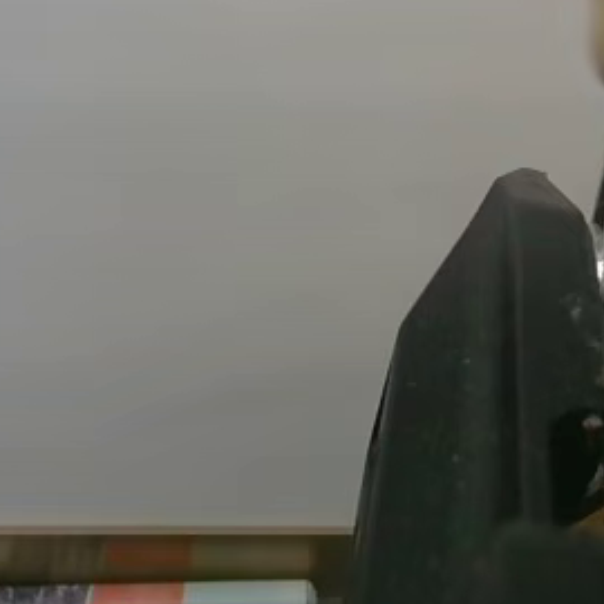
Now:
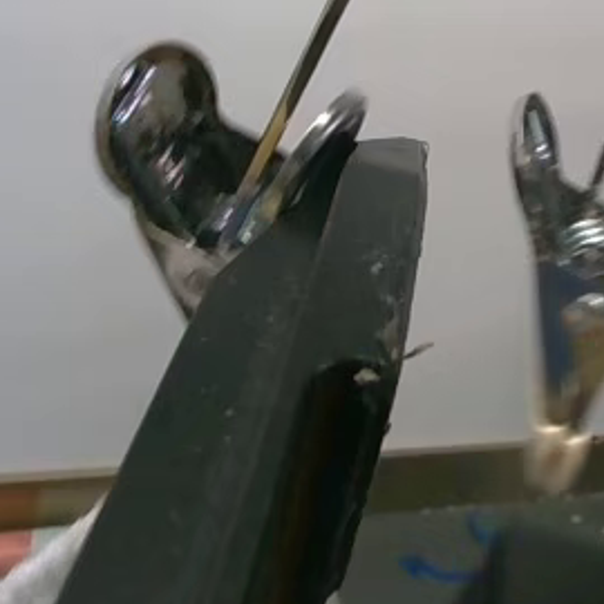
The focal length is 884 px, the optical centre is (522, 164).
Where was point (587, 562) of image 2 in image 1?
on the gripper
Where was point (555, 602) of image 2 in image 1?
on the gripper
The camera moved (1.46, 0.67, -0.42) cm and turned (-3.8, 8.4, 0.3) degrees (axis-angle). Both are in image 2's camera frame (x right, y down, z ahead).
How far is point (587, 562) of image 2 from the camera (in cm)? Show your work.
Same point in image 1: it moves with the camera, so can't triangulate
Depth by eye ≈ 4.6 cm
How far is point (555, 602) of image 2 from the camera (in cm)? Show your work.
Same point in image 1: it moves with the camera, so can't triangulate
Depth by eye ≈ 4.4 cm
